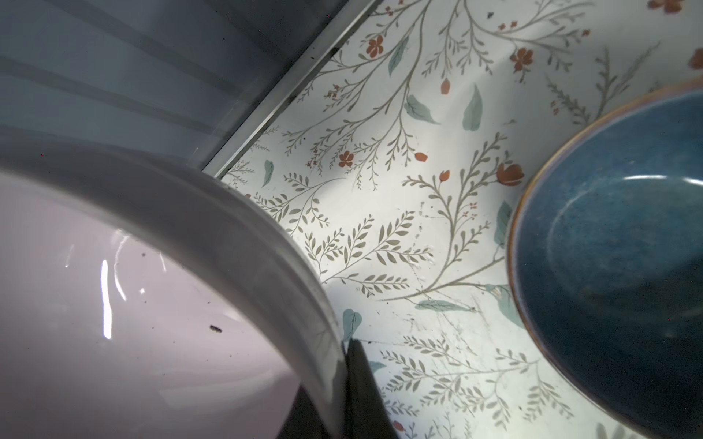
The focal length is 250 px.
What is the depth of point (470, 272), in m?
0.19
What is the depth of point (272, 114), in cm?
26.3
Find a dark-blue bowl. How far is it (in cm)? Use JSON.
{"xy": [606, 241], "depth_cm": 15.1}
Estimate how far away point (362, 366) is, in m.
0.08
